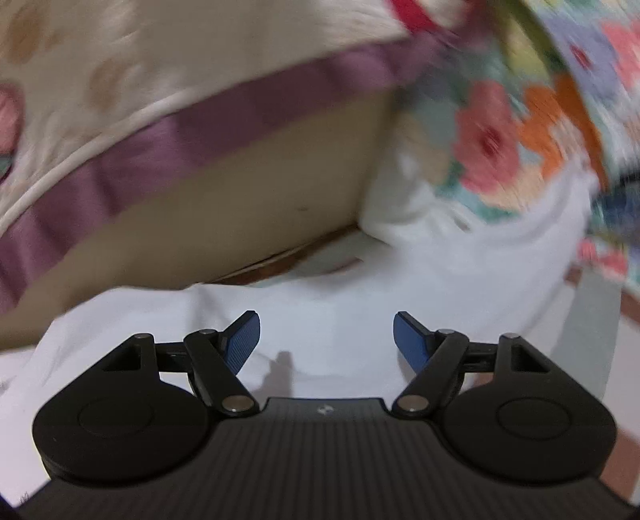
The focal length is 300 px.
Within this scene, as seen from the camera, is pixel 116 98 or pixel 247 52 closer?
pixel 116 98

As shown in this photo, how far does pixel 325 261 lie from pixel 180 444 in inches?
9.47

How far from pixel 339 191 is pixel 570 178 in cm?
34.2

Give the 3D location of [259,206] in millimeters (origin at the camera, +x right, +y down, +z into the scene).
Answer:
(-58, -38, 266)

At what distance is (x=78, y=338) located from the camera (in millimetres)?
156

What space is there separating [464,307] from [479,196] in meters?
0.199

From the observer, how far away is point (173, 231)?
0.730 feet

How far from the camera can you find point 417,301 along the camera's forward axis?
0.231 meters

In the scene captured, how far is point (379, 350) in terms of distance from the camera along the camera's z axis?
0.193 meters

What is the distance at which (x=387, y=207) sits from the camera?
0.319 m

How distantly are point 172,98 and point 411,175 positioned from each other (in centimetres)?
25.4

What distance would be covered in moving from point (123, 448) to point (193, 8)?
0.240 meters

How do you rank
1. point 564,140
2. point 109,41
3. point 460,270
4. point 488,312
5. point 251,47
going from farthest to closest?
point 564,140 > point 460,270 > point 488,312 > point 251,47 > point 109,41

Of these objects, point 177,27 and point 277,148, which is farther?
point 277,148

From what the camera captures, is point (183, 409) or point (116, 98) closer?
point (183, 409)

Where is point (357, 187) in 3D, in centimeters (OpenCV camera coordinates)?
(3.8, -6.7, 32.5)

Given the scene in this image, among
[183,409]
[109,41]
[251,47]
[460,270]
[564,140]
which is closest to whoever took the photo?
[183,409]

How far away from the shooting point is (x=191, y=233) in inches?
9.22

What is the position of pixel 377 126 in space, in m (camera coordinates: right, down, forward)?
(0.058, -0.132, 0.302)

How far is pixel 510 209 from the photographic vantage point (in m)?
0.328

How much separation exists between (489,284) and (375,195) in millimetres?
153

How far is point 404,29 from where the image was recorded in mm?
213

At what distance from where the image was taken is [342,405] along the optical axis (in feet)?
0.199
